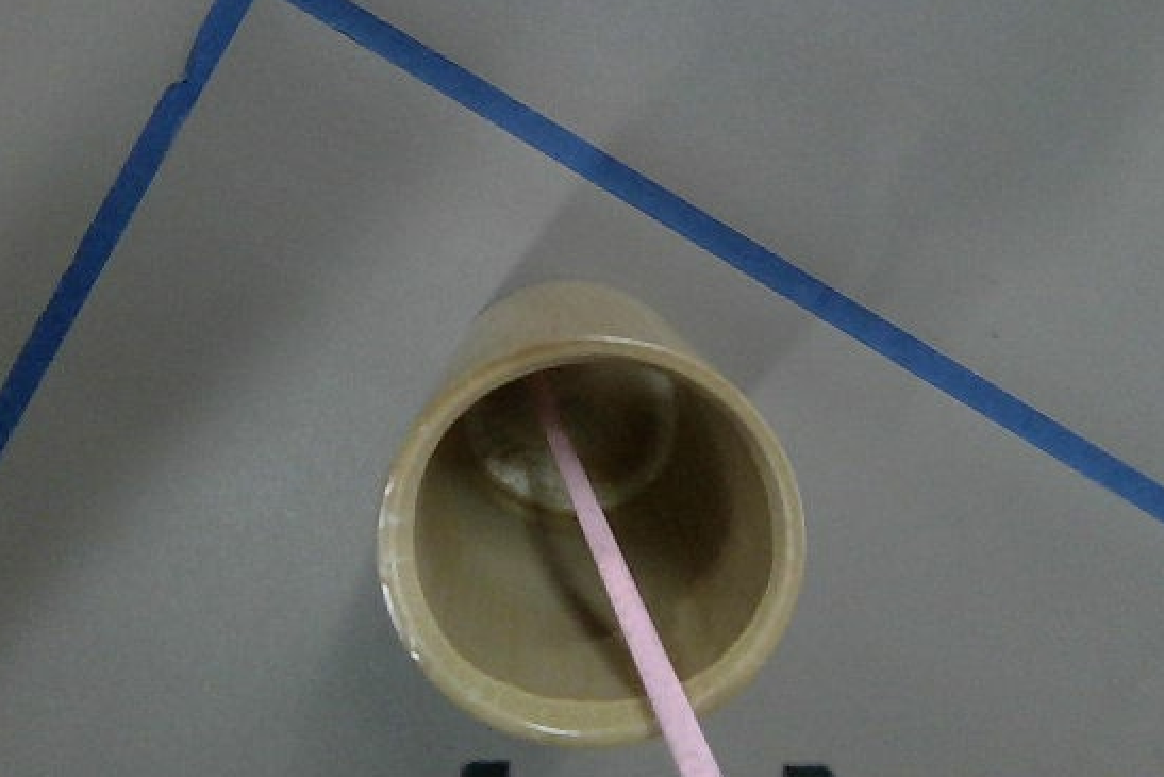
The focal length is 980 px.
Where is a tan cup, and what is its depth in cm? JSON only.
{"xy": [501, 612], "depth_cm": 22.6}
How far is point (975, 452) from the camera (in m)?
0.320
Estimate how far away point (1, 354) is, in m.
0.314
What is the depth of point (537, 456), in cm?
30.7
